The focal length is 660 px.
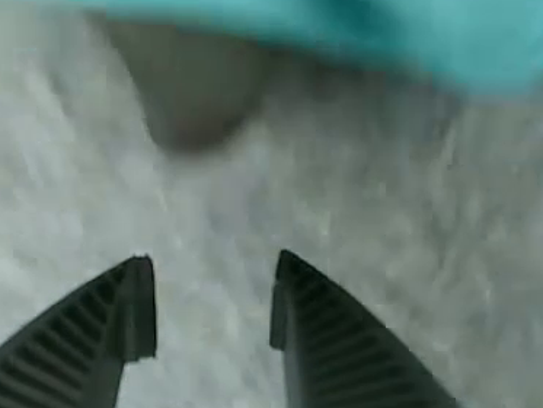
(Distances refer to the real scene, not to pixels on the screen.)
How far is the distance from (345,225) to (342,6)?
0.193 feet

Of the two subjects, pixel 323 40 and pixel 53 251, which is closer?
pixel 323 40

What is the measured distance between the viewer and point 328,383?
0.324 feet

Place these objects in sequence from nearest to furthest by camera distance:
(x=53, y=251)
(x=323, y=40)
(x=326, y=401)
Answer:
1. (x=326, y=401)
2. (x=323, y=40)
3. (x=53, y=251)

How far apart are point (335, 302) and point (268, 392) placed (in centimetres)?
8.4

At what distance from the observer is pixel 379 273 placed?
183mm

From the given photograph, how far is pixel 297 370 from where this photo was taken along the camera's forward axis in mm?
102

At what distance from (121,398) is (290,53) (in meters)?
0.109

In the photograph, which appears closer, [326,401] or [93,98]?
[326,401]

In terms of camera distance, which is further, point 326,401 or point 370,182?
point 370,182

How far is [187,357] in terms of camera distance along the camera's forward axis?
0.189m

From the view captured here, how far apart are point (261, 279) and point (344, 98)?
0.054m

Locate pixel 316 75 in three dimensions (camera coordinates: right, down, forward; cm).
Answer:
(1.1, -3.3, 16.7)

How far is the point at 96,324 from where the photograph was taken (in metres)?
0.109

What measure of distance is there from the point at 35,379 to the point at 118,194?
0.084 metres

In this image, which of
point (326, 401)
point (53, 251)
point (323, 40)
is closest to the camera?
point (326, 401)

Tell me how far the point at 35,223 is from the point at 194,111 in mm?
54

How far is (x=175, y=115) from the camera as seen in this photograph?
0.167m

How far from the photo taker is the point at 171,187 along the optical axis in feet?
0.570

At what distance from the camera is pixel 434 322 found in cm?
18.8

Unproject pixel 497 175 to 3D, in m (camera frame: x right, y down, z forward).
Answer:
(0.058, -0.008, 0.177)

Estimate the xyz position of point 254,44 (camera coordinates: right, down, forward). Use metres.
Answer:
(-0.004, -0.040, 0.163)

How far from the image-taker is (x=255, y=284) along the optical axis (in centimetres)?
18.3
